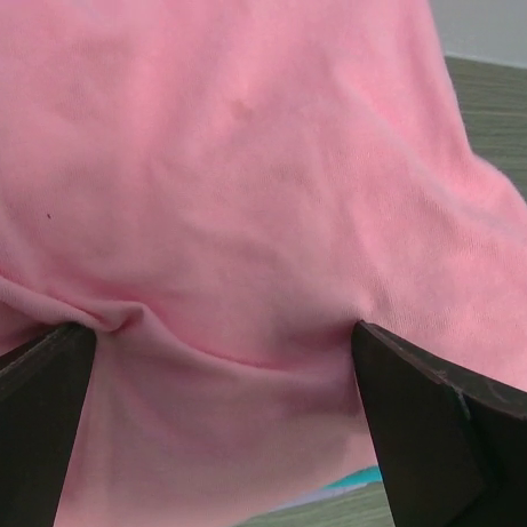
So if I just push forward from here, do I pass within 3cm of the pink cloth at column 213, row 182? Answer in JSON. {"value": false}
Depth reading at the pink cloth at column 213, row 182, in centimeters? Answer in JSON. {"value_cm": 13.6}
